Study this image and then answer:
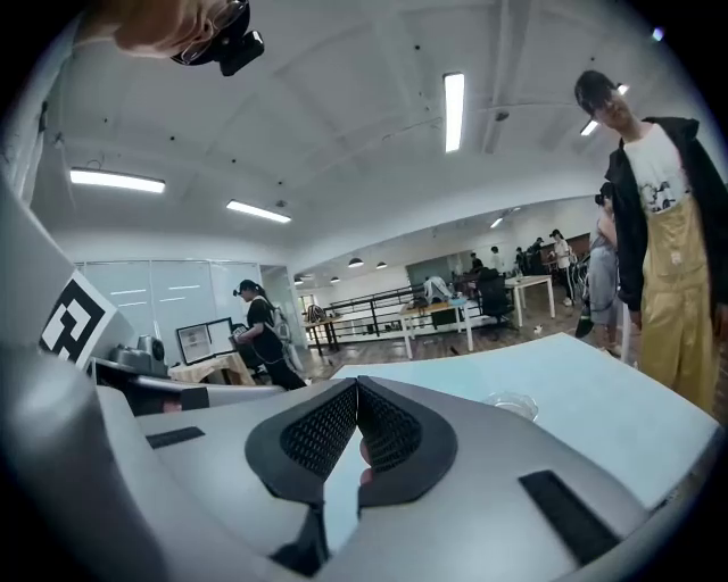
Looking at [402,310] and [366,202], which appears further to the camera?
[366,202]

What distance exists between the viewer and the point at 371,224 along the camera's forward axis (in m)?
3.380

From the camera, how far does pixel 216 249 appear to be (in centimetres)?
261.4

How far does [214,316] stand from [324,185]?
3.235 meters

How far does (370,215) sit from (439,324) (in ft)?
8.551

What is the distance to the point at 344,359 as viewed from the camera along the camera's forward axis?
2985 millimetres

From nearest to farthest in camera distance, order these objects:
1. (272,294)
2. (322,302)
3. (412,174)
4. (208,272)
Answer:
(208,272) < (412,174) < (272,294) < (322,302)

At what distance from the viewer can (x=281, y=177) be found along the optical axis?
2690 mm

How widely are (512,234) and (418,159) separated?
3.583 metres

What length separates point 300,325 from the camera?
4.015 metres

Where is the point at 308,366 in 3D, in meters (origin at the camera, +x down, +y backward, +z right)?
(1.378, -2.953, -0.964)

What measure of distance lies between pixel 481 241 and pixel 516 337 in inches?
143.48

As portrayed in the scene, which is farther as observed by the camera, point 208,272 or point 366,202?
point 366,202

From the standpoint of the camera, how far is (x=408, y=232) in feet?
10.270

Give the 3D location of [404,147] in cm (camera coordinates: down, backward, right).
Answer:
(-257.7, -250.6, 76.4)

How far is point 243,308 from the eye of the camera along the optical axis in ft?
9.589

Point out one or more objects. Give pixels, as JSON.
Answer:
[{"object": "plate", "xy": [509, 405]}]

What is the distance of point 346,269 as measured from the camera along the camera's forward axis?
219.13 inches
